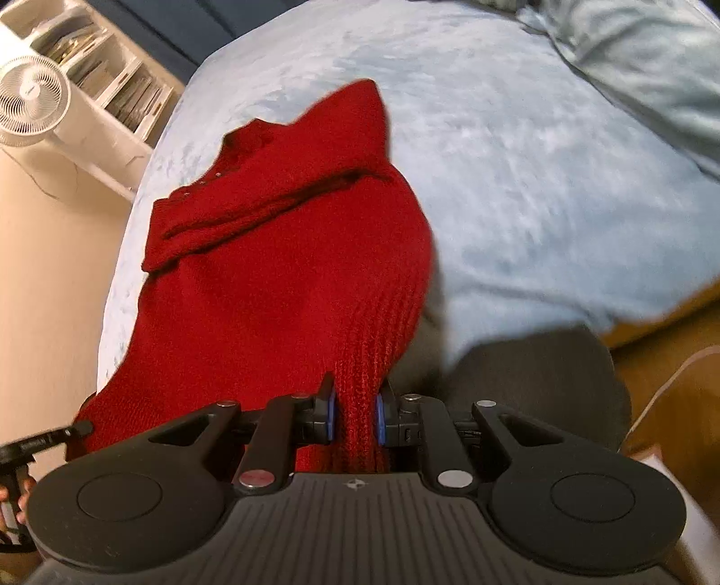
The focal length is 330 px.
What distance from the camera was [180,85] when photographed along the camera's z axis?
1.192 meters

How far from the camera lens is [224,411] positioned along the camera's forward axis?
0.278 ft

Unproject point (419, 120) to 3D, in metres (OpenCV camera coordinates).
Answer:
(0.085, -0.251, 0.410)

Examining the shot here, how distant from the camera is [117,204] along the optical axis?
3.605 ft

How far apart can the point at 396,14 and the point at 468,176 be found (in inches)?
25.08

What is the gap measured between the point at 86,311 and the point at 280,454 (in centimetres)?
122.6

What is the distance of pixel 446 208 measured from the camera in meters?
0.341

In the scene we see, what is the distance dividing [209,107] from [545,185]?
902 millimetres

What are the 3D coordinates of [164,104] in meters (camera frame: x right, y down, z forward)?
(-0.850, -0.873, 1.107)

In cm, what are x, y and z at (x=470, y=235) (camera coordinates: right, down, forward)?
(11.2, -6.8, 31.8)

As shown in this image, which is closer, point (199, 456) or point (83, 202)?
point (199, 456)

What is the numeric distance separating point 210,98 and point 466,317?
3.259ft

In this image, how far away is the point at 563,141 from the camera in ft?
1.004

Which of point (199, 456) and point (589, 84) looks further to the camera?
point (589, 84)

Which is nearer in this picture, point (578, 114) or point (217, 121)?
point (578, 114)

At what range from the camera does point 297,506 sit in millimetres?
50

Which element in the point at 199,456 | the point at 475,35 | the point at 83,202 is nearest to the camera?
the point at 199,456

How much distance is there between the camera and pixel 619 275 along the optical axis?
9.23 inches

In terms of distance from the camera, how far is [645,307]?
0.694ft

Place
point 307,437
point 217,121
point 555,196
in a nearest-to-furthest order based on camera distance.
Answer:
point 307,437
point 555,196
point 217,121

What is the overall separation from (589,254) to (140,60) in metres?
1.739

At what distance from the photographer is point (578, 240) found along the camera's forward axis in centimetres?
26.6

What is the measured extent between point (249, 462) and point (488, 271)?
28.1 centimetres
